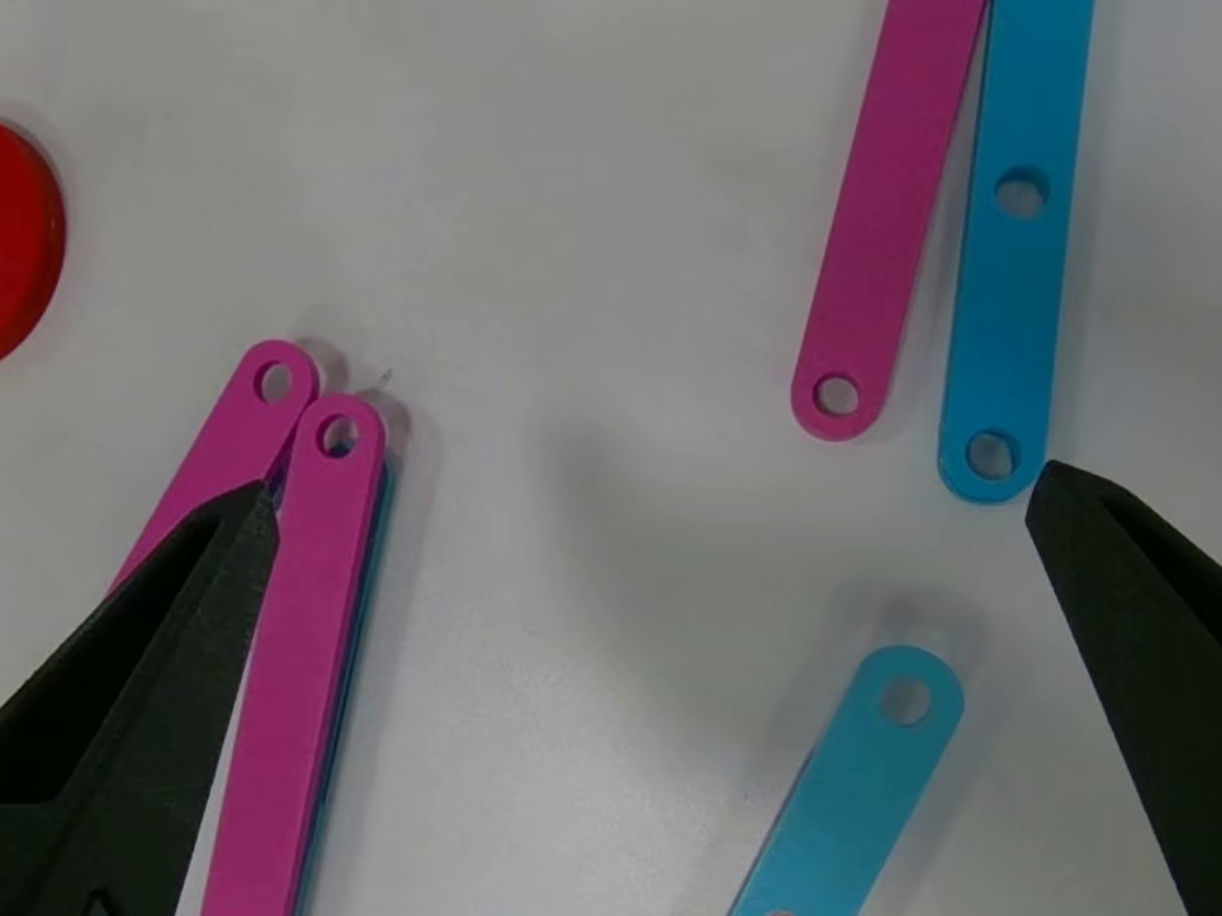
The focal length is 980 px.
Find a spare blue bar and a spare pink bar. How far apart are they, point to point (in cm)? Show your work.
Spare blue bar: pixel (1016, 244), depth: about 18.4 cm
Spare pink bar: pixel (886, 214), depth: about 18.9 cm
Offset across the image: about 2.4 cm
Depth offset = 18.9 - 18.4 = 0.5 cm
Distance = sqrt(offset across the image^2 + depth offset^2) = sqrt(2.4^2 + 0.5^2) = 2.5 cm
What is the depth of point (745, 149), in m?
0.205
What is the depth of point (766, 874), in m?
0.183
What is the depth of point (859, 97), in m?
0.200
